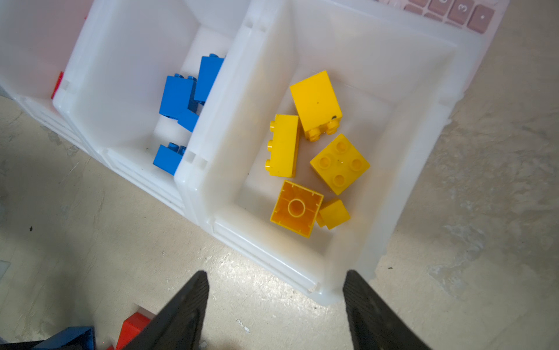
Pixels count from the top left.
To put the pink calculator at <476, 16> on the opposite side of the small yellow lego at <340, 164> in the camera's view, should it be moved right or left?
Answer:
Left.
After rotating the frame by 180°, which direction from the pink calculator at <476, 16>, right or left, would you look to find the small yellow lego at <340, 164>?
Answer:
Right.
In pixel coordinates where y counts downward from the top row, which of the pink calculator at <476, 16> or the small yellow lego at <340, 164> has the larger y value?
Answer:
The small yellow lego.
